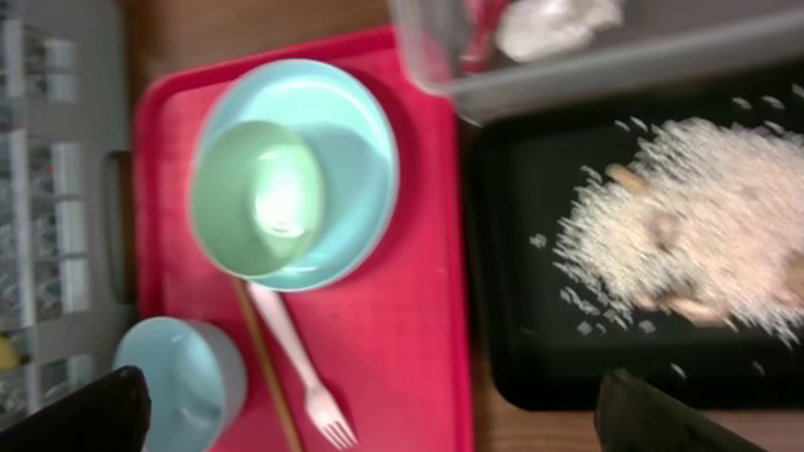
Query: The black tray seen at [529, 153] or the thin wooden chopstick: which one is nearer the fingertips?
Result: the black tray
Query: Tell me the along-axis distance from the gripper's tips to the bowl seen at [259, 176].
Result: 315 mm
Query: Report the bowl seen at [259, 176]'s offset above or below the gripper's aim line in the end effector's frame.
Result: down 69 mm
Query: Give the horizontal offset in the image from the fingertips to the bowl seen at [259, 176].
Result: left 98 mm
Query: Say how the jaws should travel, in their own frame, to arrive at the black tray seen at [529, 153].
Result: right 108 mm, down 29 mm and forward 251 mm
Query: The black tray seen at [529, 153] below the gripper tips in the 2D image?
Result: no
